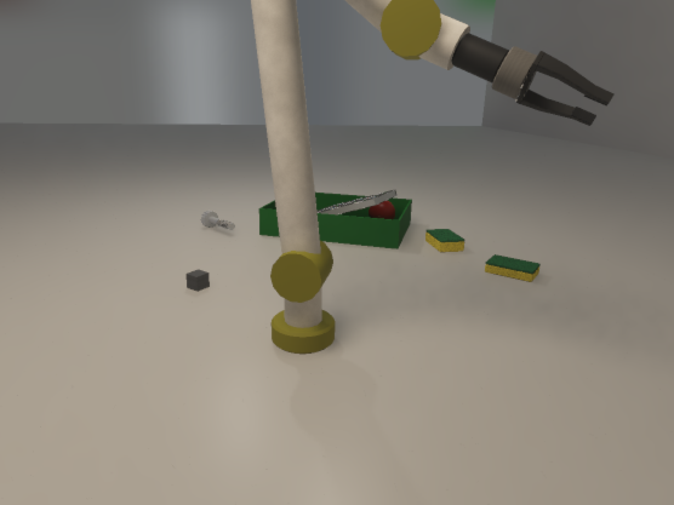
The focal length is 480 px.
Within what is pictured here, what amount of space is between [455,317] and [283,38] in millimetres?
541

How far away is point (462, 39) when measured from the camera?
0.607 meters

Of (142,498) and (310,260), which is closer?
(142,498)

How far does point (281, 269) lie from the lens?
693mm

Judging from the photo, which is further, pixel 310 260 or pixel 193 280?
pixel 193 280

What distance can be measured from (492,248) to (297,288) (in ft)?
2.326

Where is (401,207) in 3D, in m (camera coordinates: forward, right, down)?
(1.442, 0.195, -0.135)

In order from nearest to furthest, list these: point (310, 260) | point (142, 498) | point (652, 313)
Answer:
point (142, 498) < point (310, 260) < point (652, 313)

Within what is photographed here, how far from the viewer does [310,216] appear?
2.254 feet

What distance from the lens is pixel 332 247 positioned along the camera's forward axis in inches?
47.95

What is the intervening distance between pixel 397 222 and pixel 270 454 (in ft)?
2.509

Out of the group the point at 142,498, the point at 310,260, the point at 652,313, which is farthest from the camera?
the point at 652,313

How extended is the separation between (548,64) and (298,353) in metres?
0.505

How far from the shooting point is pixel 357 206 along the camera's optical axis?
125.6 centimetres

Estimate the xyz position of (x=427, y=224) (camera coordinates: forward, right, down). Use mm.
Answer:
(1447, 271, -84)

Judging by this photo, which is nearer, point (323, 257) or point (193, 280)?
point (323, 257)

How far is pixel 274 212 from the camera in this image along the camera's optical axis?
4.185 feet

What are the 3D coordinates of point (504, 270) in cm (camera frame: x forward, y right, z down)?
(104.8, 36.3, 3.9)

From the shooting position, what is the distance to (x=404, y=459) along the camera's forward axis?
1.728 feet

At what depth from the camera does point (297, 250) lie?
693 millimetres

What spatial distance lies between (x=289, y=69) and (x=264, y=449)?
467 mm

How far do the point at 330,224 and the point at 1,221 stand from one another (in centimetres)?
98.4

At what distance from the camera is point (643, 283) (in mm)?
1031
